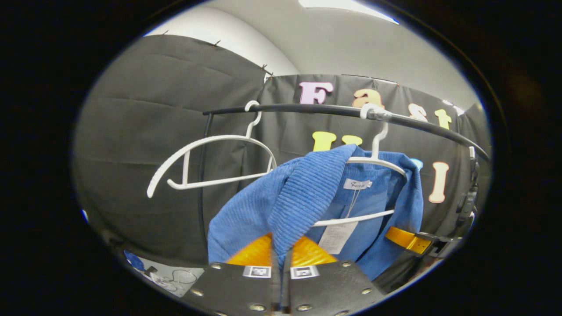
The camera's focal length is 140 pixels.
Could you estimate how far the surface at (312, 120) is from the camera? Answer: The camera is 98.5 centimetres from the surface at (312, 120).
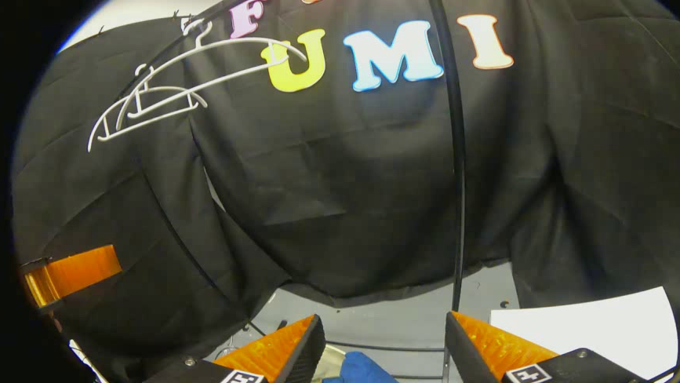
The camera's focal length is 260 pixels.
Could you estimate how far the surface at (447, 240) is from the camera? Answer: The camera is 109.1 centimetres from the surface at (447, 240).
